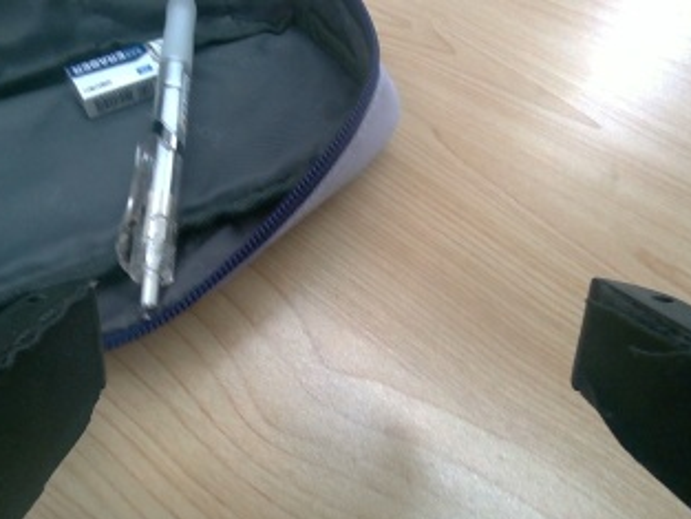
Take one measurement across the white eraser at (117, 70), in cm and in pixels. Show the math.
Real size ≈ 2.2 cm
Edge pixels: (111, 51), (129, 105)
Apparent size = √((129 - 111)² + (105 - 51)²) = 57 px
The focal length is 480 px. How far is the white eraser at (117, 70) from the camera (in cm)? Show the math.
Depth = focal length × real size / apparent size = 480 × 2.2 / 57 = 18.5 cm
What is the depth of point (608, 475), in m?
0.143
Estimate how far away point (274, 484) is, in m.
0.136
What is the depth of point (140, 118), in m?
0.183
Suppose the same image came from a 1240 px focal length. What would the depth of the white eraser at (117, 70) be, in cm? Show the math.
Depth = focal length × real size / apparent size = 1240 × 2.2 / 57 = 47.9 cm
